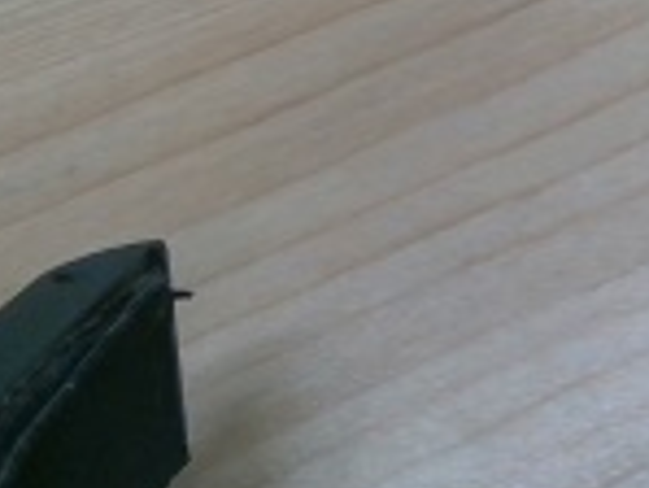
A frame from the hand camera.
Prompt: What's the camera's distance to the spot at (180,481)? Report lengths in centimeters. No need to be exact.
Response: About 11 centimeters.

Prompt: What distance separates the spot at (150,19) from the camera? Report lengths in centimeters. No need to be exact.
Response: Estimated at 14 centimeters.

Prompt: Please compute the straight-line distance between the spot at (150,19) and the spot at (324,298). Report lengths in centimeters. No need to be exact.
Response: approx 5 centimeters

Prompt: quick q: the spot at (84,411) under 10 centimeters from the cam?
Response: Yes

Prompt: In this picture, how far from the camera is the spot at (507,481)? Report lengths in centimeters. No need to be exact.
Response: Roughly 10 centimeters.

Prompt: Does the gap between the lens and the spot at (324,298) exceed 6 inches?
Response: No

